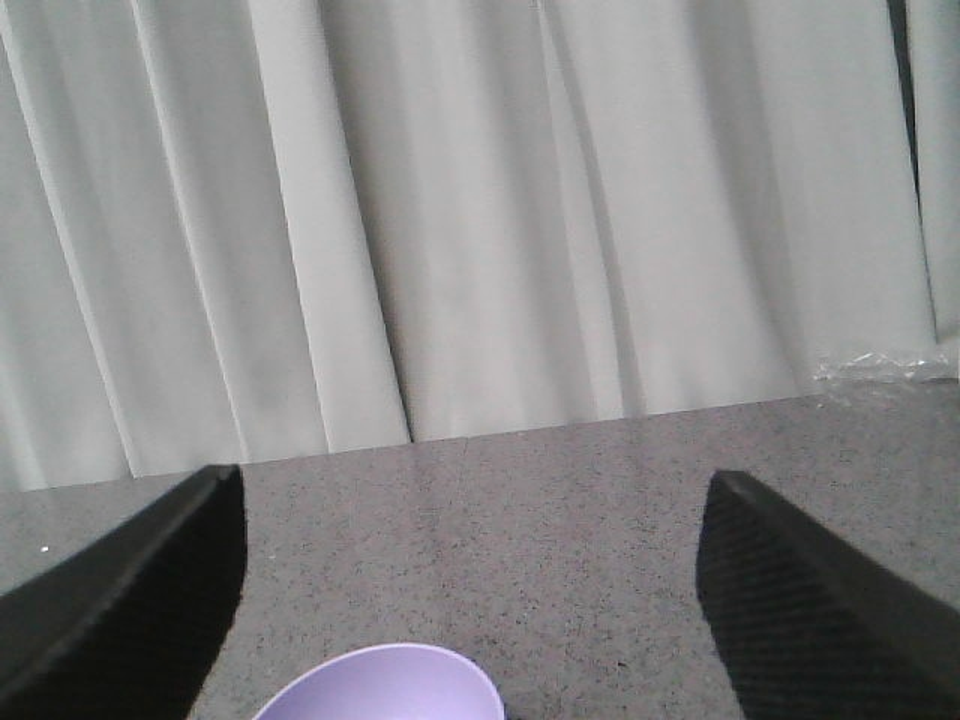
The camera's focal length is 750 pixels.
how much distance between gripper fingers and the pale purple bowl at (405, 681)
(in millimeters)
approx. 334 mm
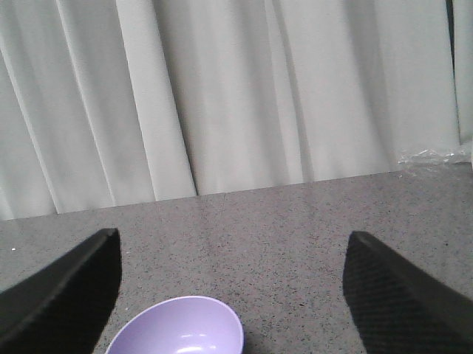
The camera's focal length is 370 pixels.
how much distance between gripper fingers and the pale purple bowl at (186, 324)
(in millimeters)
approx. 320 mm
